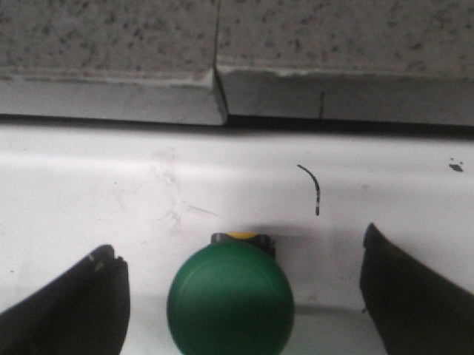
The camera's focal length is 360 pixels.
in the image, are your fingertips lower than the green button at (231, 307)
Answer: No.
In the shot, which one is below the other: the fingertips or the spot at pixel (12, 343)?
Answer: The spot at pixel (12, 343) appears below the fingertips in the shot.
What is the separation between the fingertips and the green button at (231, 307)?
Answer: The separation between the fingertips and the green button at (231, 307) measures 1.3 centimeters.
